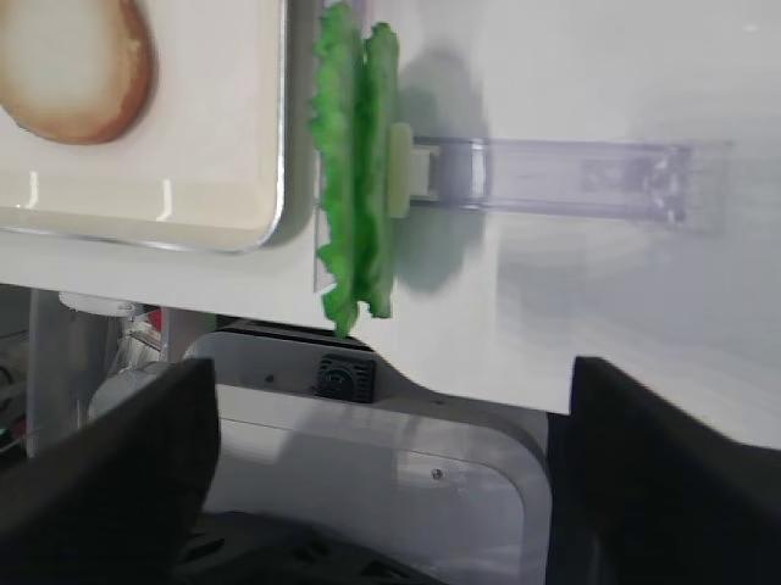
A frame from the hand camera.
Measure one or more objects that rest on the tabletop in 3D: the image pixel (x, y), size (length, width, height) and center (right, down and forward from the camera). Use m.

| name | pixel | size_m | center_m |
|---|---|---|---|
| clear plastic holder | [682, 184] | [0.137, 0.038, 0.044] | [0.075, -0.049, 0.256] |

